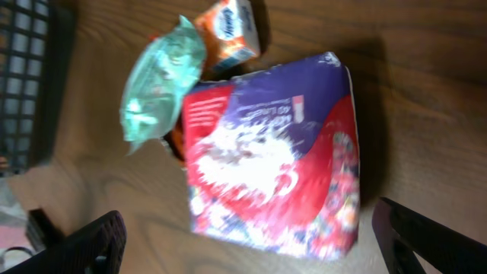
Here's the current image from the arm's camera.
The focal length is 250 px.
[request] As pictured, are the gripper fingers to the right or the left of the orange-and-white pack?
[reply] right
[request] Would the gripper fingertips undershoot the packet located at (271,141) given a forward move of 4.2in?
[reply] no
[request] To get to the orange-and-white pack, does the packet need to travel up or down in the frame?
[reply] up
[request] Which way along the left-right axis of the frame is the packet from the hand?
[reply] right
